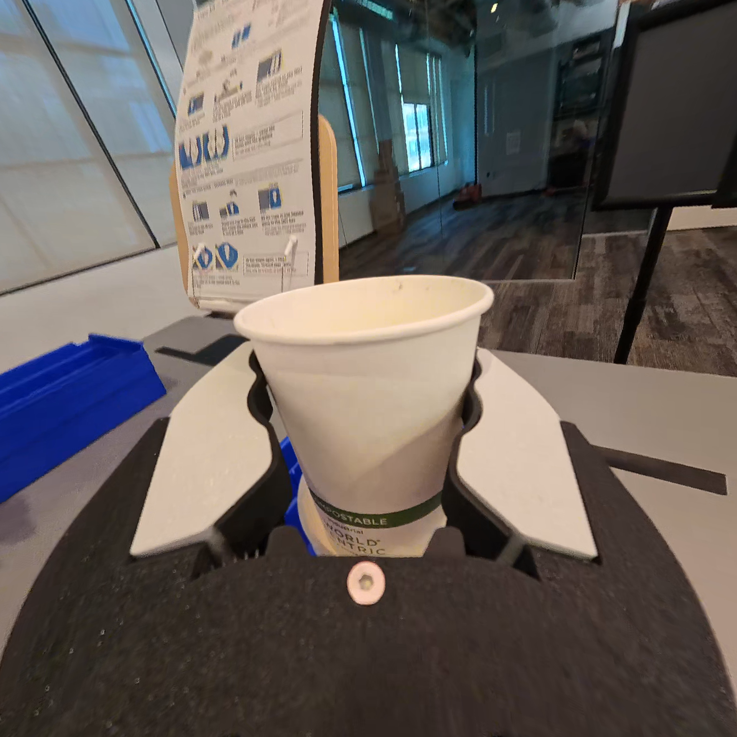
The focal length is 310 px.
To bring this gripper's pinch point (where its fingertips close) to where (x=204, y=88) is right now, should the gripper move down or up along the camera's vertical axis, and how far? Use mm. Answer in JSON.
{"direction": "up", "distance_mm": 384}

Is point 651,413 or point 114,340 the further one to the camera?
point 114,340

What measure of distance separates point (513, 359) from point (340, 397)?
432 millimetres

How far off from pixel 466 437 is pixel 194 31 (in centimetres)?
70.9

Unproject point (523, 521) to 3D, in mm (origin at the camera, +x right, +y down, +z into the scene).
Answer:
(31, 31, 62)

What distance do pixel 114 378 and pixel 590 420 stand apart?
2.158 feet

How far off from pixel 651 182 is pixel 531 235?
342.1cm

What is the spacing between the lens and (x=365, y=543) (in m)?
0.12

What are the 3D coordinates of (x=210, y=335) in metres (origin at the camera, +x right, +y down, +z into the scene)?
(-0.392, -0.083, 0.768)

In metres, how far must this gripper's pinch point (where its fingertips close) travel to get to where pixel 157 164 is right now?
3.69

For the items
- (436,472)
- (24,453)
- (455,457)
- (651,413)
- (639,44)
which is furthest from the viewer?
(639,44)

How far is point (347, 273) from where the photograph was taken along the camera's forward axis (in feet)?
12.43

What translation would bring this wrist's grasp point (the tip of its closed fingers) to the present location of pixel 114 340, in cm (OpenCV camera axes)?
(-45.8, -4.0, 41.5)

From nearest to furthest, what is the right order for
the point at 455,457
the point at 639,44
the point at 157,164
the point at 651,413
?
the point at 455,457
the point at 651,413
the point at 639,44
the point at 157,164

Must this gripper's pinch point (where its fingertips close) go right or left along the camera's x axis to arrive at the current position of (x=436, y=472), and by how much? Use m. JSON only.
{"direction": "right", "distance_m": 0.024}

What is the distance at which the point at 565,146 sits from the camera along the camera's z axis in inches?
185.32

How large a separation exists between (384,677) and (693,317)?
2.39m

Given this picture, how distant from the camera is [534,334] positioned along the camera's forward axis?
181.2cm

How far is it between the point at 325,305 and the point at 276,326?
2.9 cm

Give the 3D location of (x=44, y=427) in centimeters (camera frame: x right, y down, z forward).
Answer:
(-44.4, 8.0, 42.3)

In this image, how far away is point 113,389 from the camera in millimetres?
487

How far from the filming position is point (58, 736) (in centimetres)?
3.5

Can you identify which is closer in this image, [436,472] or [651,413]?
[436,472]

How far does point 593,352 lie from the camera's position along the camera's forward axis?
5.125 feet

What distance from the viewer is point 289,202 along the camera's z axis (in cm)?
37.7

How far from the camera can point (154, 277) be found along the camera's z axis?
9.147 feet

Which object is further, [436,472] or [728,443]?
[728,443]
